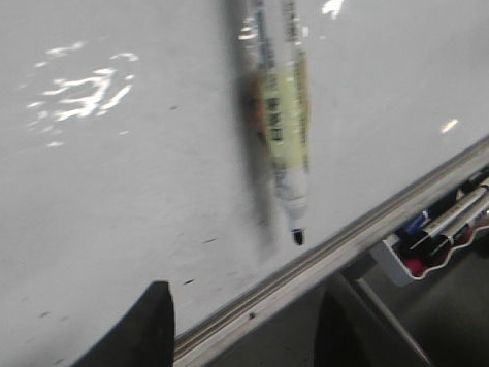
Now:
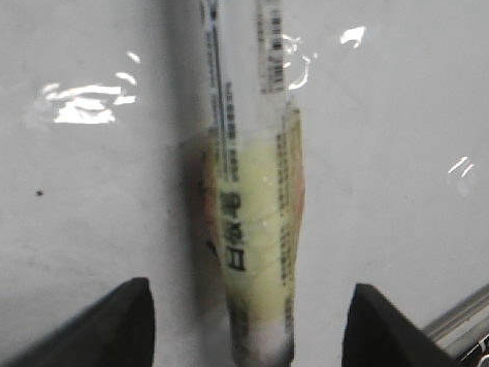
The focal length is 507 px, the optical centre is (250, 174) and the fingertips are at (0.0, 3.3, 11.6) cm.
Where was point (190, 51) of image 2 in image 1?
[242, 27]
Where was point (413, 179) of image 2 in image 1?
[376, 96]
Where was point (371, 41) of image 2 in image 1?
[344, 10]
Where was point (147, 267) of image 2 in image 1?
[225, 150]
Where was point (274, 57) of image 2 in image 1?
[291, 22]
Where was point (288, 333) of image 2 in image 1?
[306, 175]
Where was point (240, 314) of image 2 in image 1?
[280, 166]
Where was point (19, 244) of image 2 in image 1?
[164, 136]
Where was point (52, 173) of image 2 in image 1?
[178, 97]
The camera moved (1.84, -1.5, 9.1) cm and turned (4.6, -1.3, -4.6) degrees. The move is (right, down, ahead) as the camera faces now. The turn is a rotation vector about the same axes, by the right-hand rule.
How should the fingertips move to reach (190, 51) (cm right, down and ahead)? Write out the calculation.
Same point in image 1: (242, 27)
Lens distortion: small
Corrected for the turn = (242, 27) rotated by (-4.6, 1.3, 4.6) degrees = (264, 70)
Disparity in x = 264 - 190 = 74 px
Pixels from centre = 264 - 250 = 14 px
Depth = (focal length · move right - pixels from centre · move ahead) / disparity = (507 · 1.84 - 14 · 9.1) / 74 = (932.88 - 127.4) / 74 = 805.48 / 74 = 10.9 cm
Right of the camera = (x - centre x) · depth / focal length = (190 - 250) · 10.9 / 507 = -1.3 cm
Down from the camera = (y - centre y) · depth / focal length = (51 - 174) · 10.9 / 507 = -2.6 cm
Offset = (right, down, depth) - fingertips = (-1.3, -2.6, 10.9) - (0.0, 3.3, 11.6) = (-1.3, -5.9, -0.7) cm
Is that point where the fingertips would close? no
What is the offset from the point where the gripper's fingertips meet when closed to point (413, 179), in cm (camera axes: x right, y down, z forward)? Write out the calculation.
Same point in image 1: (376, 96)
Lens distortion: small
Corrected for the turn = (376, 96) rotated by (-4.6, 1.3, 4.6) degrees = (391, 148)
Disparity in y = 148 - 179 = -31 px
Pixels from centre = 148 - 174 = -26 px
Depth = (focal length · move down - pixels from centre · move ahead) / disparity = (507 · (-1.5) - (-26) · 9.1) / (-31) = (-760.5 - (-236.6)) / (-31) = -523.9 / (-31) = 16.9 cm
Right of the camera = (x - centre x) · depth / focal length = (413 - 250) · 16.9 / 507 = 5.4 cm
Down from the camera = (y - centre y) · depth / focal length = (179 - 174) · 16.9 / 507 = 0.2 cm
Offset = (right, down, depth) - fingertips = (5.4, 0.2, 16.9) - (0.0, 3.3, 11.6) = (5.4, -3.1, 5.3) cm
Is that point where the fingertips would close? no
